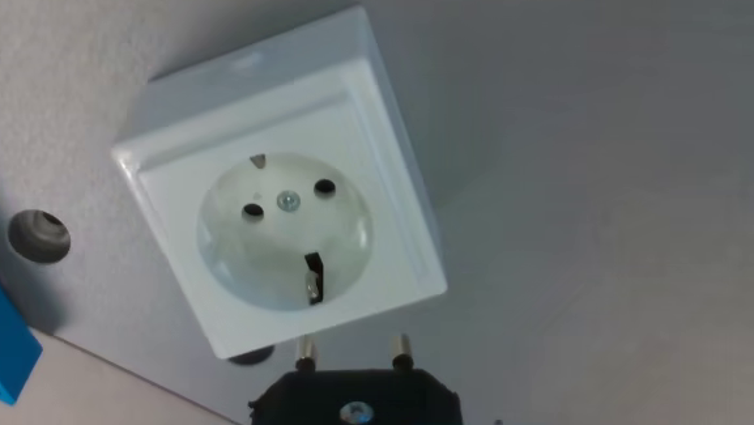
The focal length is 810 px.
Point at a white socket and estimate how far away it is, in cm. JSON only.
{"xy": [264, 158], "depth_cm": 17.7}
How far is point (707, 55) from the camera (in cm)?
21.2
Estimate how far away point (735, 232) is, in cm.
23.5
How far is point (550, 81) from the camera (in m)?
0.214
